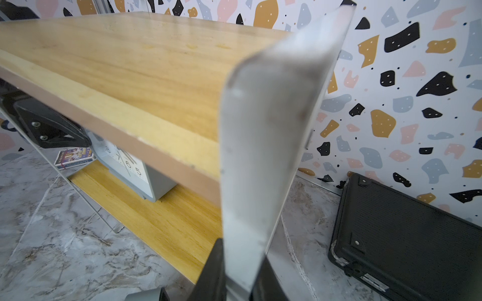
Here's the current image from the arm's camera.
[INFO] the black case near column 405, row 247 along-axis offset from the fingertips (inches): 5
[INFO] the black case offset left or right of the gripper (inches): right 12
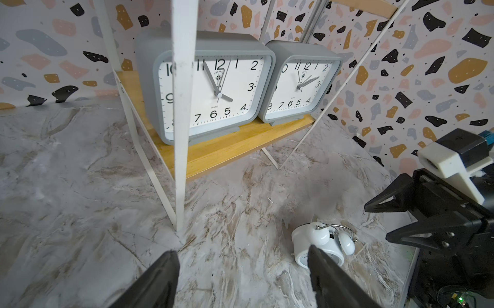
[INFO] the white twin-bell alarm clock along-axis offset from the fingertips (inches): 5
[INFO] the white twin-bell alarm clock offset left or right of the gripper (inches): right 5
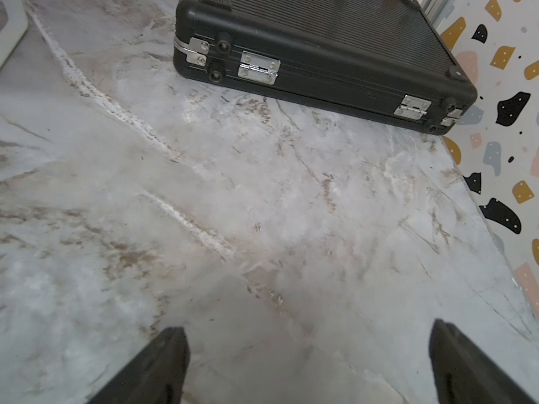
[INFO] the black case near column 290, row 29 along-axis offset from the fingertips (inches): 8
